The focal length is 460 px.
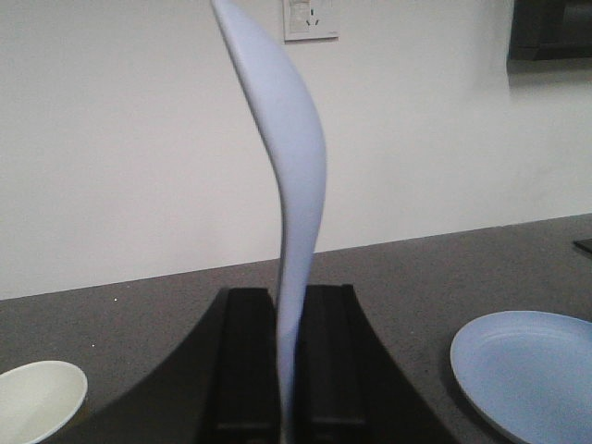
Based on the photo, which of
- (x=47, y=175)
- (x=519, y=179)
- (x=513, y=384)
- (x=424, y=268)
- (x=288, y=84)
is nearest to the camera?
(x=288, y=84)

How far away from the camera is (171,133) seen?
68.7cm

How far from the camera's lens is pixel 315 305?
0.105 metres

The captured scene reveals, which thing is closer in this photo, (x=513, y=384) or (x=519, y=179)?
(x=513, y=384)

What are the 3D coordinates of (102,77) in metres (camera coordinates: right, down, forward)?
(-0.251, -0.177, 0.642)

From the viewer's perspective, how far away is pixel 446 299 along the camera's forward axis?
65.6 cm

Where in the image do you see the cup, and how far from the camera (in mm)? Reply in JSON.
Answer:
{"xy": [37, 400], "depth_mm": 362}

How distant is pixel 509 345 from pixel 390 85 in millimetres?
418

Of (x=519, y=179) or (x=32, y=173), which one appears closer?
(x=32, y=173)

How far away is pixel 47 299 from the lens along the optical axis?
2.321ft

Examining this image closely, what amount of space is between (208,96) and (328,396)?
64.4cm

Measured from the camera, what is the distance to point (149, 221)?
0.725 m

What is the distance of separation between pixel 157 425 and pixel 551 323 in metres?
0.611

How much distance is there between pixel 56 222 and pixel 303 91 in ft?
2.265

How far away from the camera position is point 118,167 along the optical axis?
687 mm

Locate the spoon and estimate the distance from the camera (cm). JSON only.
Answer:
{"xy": [295, 177], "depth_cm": 9.0}

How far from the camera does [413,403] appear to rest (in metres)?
0.076

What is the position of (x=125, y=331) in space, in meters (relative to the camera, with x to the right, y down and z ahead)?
(-0.211, 0.171, 0.620)

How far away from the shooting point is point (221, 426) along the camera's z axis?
0.072m
